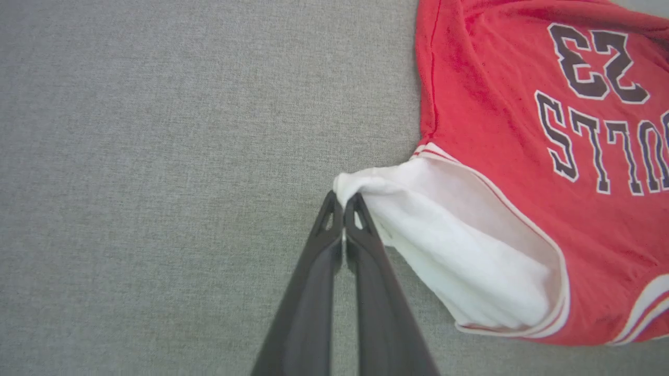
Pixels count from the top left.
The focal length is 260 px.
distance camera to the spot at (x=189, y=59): 7.0 inches
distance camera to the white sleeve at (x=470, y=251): 4.7 inches
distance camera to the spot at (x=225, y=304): 5.7 inches
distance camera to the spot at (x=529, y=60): 8.1 inches
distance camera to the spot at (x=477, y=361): 6.1 inches
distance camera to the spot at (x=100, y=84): 6.7 inches
